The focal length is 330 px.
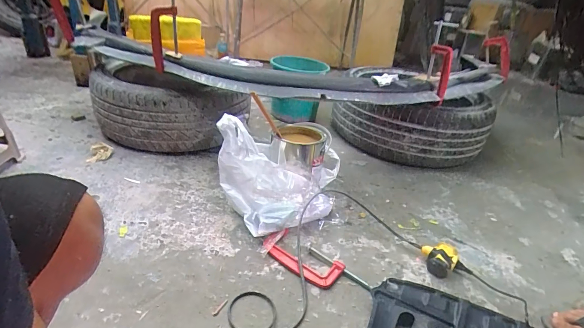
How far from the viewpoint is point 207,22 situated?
212.1 cm

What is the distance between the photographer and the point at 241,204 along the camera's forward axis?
0.901 m

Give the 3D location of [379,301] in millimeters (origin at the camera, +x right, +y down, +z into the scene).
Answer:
(189, 296, 708)

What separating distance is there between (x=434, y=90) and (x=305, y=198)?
2.211 feet

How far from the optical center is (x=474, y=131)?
4.123 feet

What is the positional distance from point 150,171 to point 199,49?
0.966 metres

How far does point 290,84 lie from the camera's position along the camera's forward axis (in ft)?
3.378

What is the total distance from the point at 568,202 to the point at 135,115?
156.3 centimetres

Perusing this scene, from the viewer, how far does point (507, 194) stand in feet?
3.951

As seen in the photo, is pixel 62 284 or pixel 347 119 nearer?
pixel 62 284

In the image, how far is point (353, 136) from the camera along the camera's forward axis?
137.4 centimetres

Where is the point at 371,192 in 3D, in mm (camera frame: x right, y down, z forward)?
(273, 99, 1126)

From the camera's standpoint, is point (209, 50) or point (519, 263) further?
point (209, 50)

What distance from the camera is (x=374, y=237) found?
920 mm

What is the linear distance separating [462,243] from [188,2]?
6.845ft

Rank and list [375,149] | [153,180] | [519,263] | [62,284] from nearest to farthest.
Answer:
1. [62,284]
2. [519,263]
3. [153,180]
4. [375,149]

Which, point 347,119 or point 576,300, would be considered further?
point 347,119

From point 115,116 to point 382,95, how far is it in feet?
2.965

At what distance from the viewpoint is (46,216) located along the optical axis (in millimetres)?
272

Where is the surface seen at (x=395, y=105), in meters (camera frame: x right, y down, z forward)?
(0.358, -0.205, 1.140)

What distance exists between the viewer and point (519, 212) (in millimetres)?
1119

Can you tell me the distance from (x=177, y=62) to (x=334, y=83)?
50.2 centimetres

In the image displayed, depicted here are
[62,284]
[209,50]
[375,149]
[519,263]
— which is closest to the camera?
[62,284]
